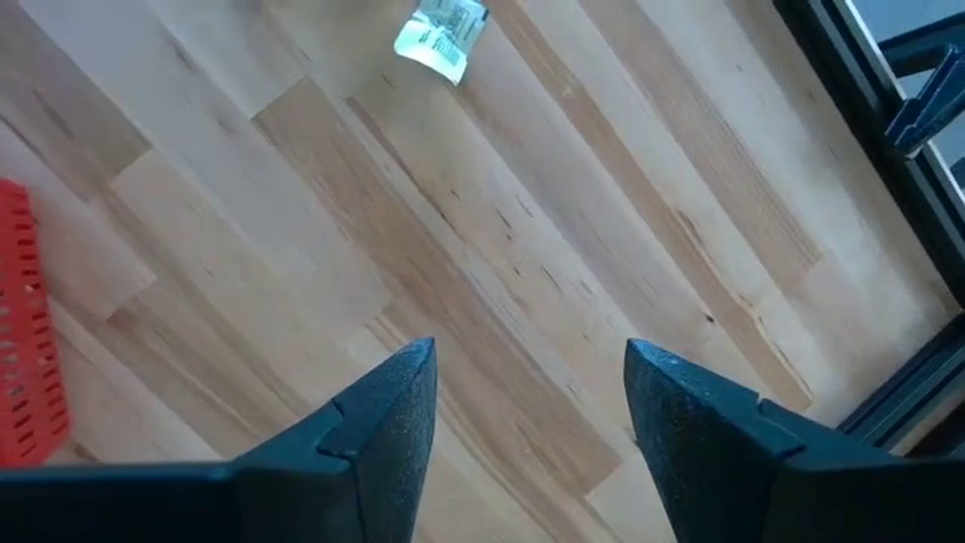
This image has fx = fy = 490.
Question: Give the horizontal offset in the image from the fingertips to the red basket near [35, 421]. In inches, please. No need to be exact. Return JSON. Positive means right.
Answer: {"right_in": -9}

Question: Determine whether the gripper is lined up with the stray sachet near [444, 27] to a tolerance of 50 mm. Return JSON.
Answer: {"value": false}

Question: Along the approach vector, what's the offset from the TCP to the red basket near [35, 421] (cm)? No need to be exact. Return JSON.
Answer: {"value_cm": 9}

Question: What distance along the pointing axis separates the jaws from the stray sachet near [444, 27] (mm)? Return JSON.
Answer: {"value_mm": 189}

